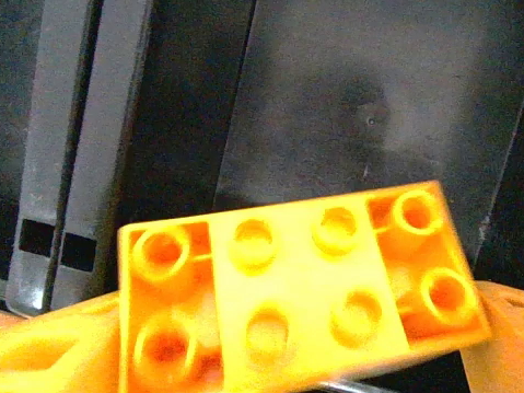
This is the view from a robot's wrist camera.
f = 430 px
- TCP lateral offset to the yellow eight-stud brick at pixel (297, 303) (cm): left 0.2
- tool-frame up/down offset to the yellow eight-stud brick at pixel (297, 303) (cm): up 2.0
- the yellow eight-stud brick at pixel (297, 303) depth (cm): 6.8
